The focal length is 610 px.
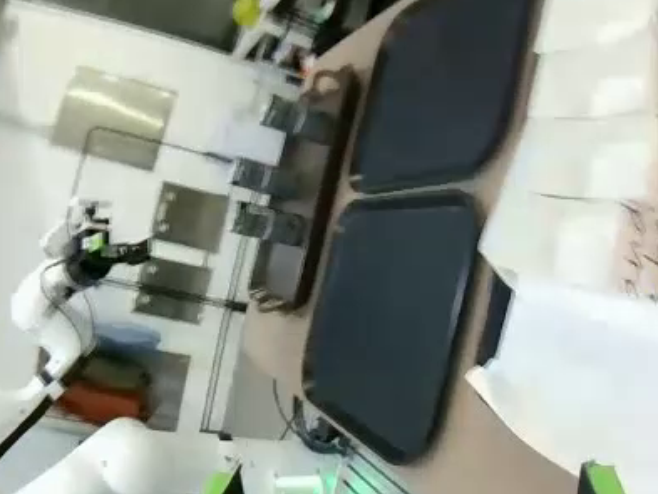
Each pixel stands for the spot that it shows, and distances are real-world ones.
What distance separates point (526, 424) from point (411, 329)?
0.244 metres

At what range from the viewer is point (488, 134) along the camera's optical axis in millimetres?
540

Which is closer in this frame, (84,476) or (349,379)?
(349,379)

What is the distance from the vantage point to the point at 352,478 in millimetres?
931

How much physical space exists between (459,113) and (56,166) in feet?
12.217

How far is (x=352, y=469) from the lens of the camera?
3.071 ft

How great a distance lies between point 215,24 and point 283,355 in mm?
3658

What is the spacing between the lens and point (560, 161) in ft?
1.193

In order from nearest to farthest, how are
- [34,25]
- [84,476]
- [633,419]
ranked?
[633,419] < [84,476] < [34,25]

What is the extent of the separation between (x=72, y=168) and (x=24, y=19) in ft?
3.641

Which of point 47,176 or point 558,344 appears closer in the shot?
point 558,344

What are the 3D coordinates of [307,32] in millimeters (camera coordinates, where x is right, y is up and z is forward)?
(-106, 911, 2478)

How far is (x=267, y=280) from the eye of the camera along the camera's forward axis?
1.090 metres

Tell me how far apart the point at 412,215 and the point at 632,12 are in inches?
13.58

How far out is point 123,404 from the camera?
380.3cm

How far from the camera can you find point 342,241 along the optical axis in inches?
31.74

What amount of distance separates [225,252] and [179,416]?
1.205 metres

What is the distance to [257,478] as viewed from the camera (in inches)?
39.28

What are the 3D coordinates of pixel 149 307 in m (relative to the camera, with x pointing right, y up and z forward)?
(-1.224, -0.391, 4.002)

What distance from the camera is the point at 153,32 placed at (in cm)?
392.6

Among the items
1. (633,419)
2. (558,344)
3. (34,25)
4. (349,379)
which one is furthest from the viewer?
(34,25)

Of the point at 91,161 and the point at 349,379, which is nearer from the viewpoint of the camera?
the point at 349,379

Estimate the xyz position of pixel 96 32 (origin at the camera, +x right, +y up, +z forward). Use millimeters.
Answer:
(-1591, 1464, 3756)
